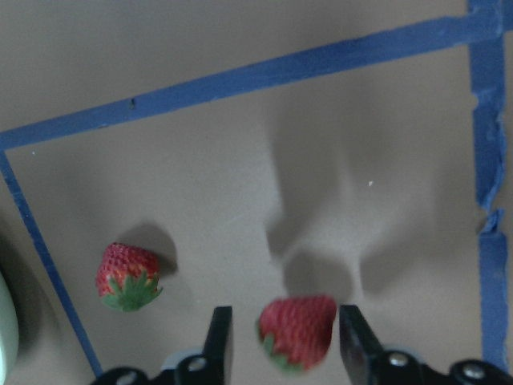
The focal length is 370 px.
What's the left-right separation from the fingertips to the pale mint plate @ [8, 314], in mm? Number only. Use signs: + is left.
170
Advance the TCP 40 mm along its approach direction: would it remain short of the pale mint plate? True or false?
true
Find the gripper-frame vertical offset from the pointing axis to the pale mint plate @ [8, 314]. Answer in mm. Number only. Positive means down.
26
